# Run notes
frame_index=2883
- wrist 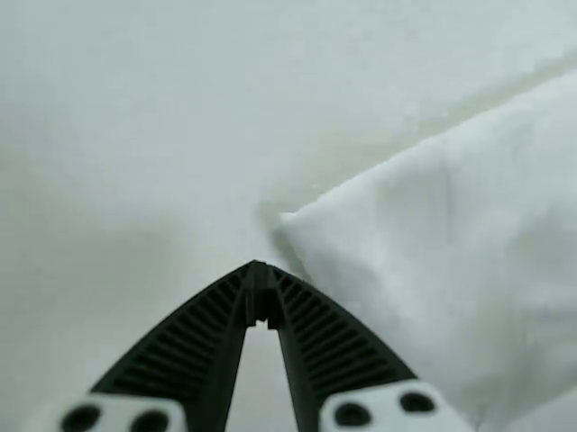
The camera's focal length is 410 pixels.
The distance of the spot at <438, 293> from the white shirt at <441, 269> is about 11 mm.
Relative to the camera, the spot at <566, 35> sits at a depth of 182 mm.
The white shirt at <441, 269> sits 195 mm from the camera.
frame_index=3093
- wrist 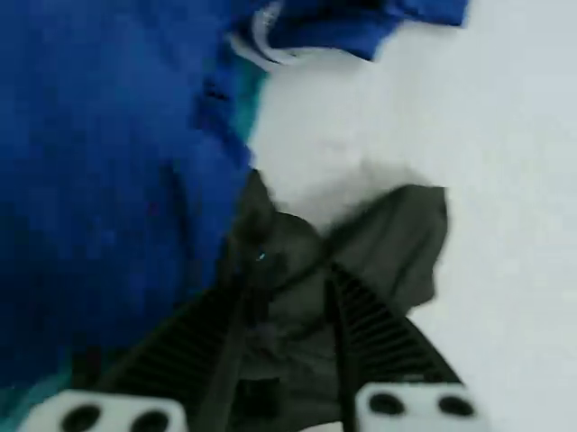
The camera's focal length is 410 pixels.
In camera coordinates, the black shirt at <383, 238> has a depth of 190 mm.
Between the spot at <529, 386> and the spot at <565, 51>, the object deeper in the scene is the spot at <529, 386>.
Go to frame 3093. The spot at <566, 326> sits 213 mm from the camera.
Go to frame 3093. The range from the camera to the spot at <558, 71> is 191 mm.
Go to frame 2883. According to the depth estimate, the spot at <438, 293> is 196 mm from the camera.
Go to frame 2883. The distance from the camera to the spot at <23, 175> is 199 mm.
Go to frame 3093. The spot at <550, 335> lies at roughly 215 mm from the camera.
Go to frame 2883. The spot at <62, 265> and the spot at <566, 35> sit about 260 mm from each other.
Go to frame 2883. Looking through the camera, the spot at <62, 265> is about 202 mm away.
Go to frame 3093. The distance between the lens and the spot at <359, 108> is 205 mm.
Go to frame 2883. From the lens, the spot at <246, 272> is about 124 mm away.
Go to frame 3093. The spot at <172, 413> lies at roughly 72 mm from the camera.
